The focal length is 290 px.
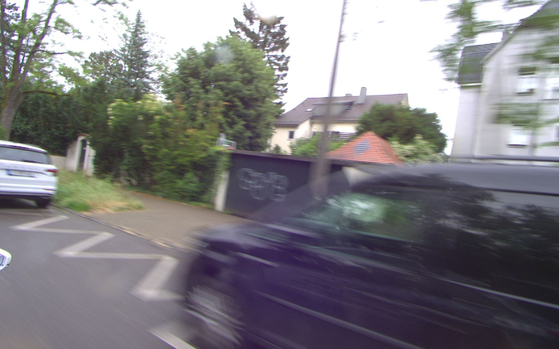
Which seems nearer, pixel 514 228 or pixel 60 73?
pixel 514 228

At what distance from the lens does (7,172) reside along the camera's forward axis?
6559 millimetres

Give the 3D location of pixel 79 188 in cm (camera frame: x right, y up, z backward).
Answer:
(-619, -17, -880)

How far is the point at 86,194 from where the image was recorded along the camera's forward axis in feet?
28.2

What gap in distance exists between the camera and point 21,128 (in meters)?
18.8

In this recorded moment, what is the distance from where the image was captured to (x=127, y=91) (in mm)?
23381

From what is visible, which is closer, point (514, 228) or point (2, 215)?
point (514, 228)

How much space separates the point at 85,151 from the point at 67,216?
524 inches

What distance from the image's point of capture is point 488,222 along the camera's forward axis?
5.22 ft

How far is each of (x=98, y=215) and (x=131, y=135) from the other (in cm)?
689

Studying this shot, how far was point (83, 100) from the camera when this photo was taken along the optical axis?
738 inches

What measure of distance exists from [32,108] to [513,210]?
24365mm

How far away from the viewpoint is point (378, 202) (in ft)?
6.38

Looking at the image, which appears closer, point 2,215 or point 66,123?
point 2,215

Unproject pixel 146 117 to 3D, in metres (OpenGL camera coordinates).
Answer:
(-5.82, 2.72, -12.45)

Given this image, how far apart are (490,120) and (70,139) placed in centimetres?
2223

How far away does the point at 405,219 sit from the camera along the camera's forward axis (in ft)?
6.10

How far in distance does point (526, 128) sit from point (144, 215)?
28.9ft

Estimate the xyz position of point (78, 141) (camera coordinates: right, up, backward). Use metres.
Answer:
(-13.04, 2.54, -18.54)

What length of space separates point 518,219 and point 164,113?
13290mm

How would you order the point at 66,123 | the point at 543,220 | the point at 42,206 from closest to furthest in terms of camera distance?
the point at 543,220, the point at 42,206, the point at 66,123

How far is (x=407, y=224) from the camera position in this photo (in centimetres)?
179

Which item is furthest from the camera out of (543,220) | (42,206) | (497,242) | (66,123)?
(66,123)
